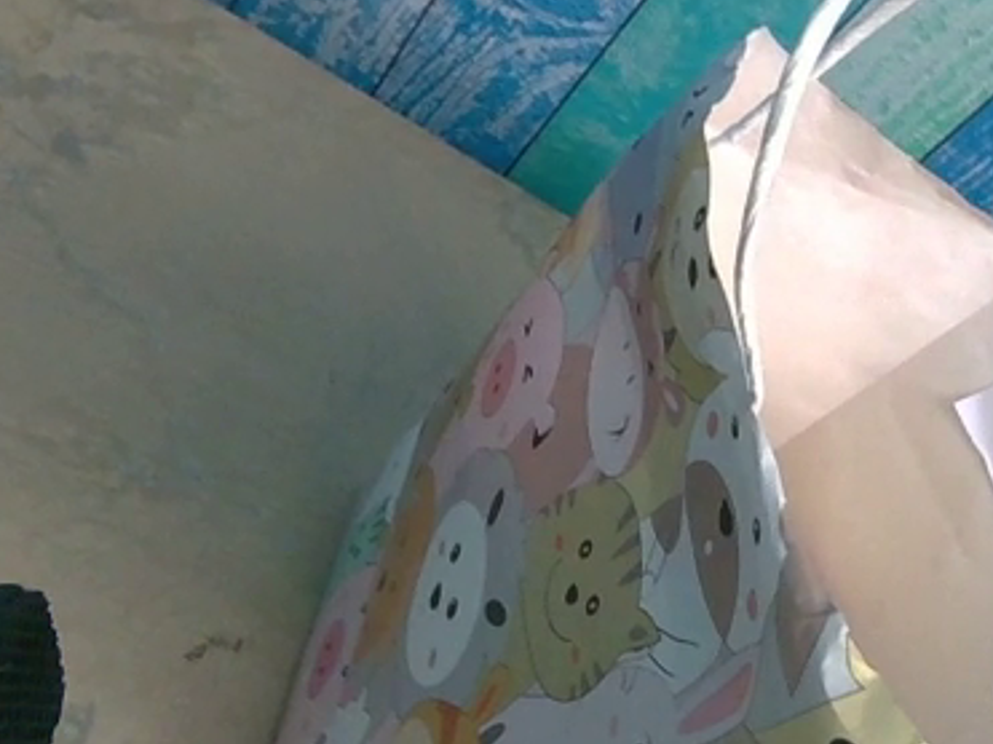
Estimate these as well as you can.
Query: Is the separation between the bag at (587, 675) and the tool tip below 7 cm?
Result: No
